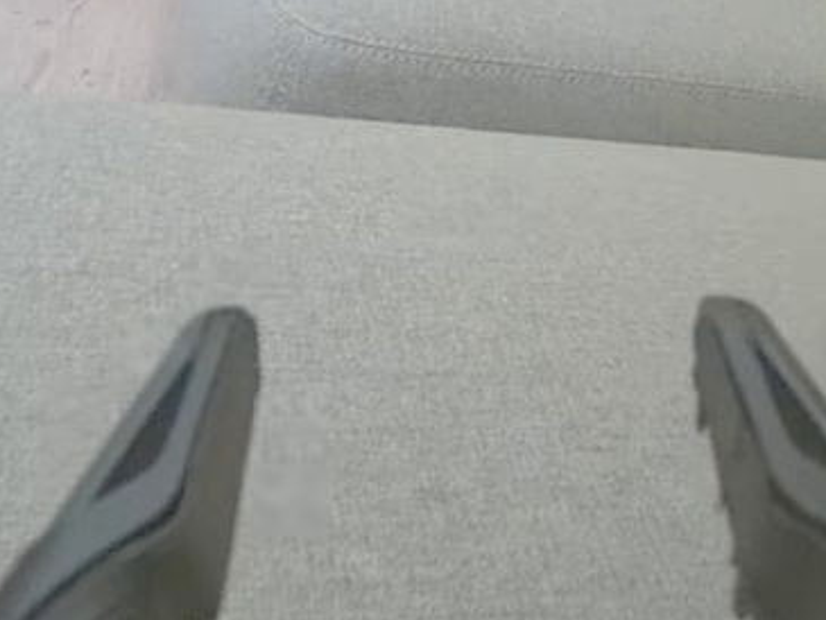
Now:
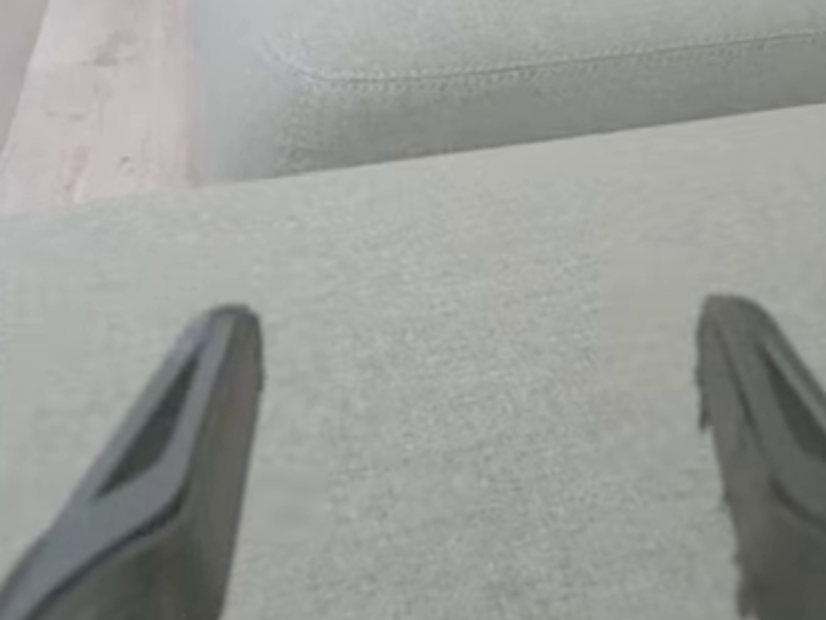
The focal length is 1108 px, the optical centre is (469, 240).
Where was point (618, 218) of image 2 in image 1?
[578, 211]
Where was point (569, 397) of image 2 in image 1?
[512, 350]
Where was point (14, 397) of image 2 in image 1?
[7, 248]
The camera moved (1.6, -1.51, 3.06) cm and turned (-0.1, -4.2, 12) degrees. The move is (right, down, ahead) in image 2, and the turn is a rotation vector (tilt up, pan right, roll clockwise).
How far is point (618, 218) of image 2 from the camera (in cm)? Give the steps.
Same point in image 1: (578, 211)
Lens distortion: small
Without the rotation = (578, 211) rotated by (0.1, 4.2, -12) degrees = (651, 178)
Parallax in y = 178 − 218 = -40 px
Pixels from centre = 178 − 240 = -62 px
Depth = (focal length × move down − pixels from centre × move ahead) / parallax = (1108 × (-1.51) − (-62) × 3.06) / (-40) = (-1673.08 − (-189.72)) / (-40) = -1483.36 / (-40) = 37.1 cm
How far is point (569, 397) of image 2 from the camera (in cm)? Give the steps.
Same point in image 1: (512, 350)
Lens distortion: small
Without the rotation = (512, 350) rotated by (0.1, 4.2, -12) degrees = (615, 329)
Parallax in y = 329 − 397 = -68 px
Pixels from centre = 329 − 240 = 89 px
Depth = (focal length × move down − pixels from centre × move ahead) / parallax = (1108 × (-1.51) − 89 × 3.06) / (-68) = (-1673.08 − 272.34) / (-68) = -1945.42 / (-68) = 28.6 cm
